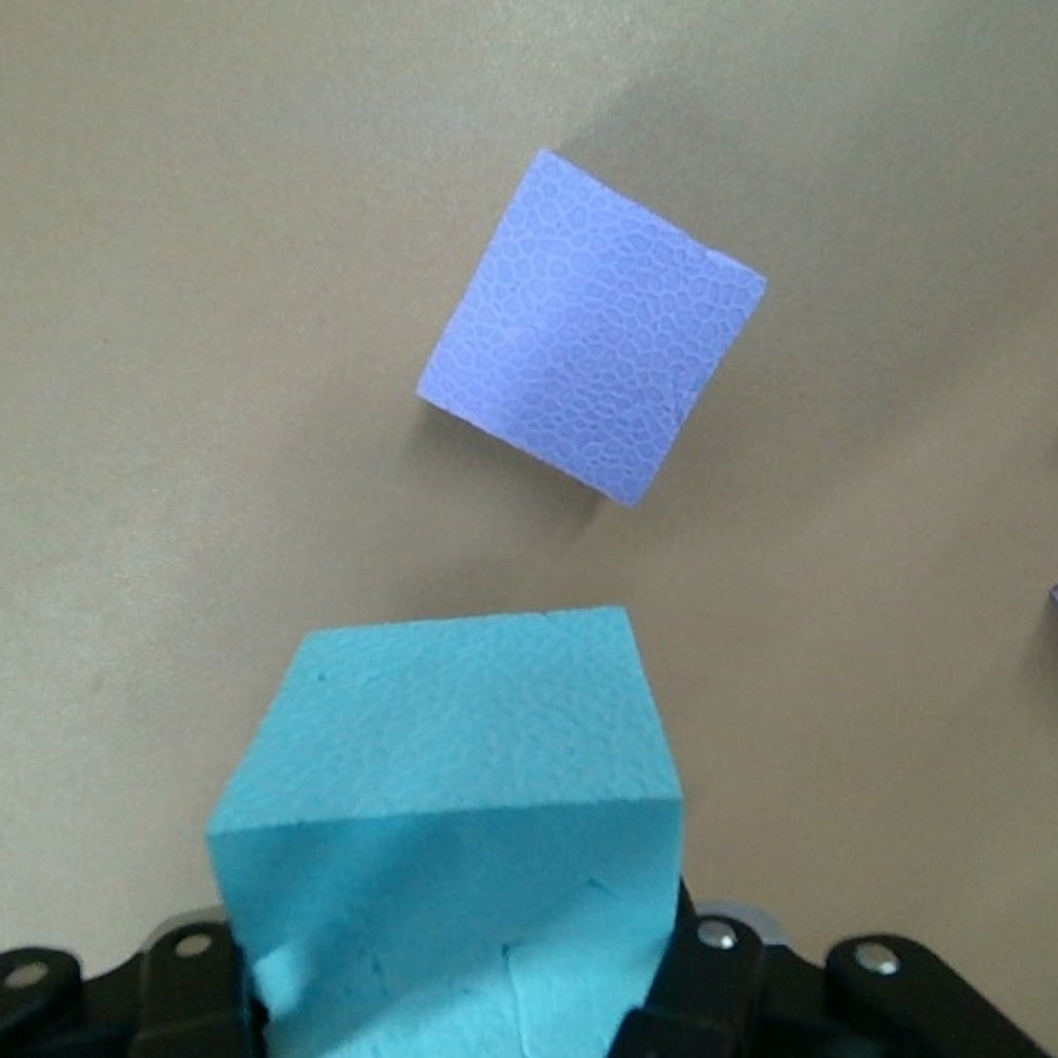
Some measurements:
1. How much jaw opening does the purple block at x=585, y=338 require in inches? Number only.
2.2
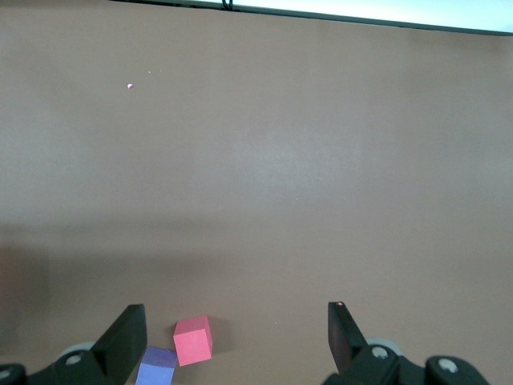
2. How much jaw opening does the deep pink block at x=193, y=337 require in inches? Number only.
2.6
